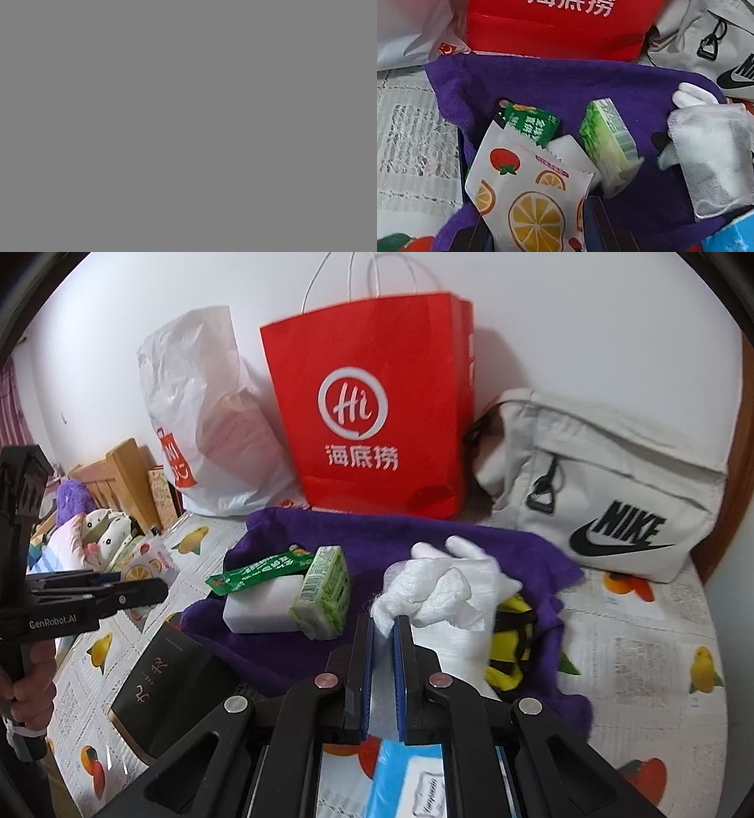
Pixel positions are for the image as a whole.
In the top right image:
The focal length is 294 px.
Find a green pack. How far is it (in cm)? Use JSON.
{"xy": [606, 142], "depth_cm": 23.8}
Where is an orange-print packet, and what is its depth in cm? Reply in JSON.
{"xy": [532, 213], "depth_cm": 10.5}
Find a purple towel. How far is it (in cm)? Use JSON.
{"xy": [557, 85], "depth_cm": 32.2}
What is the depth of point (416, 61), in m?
0.29
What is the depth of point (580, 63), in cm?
32.1
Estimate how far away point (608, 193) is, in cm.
24.8
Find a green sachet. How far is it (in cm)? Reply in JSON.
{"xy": [529, 122], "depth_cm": 25.7}
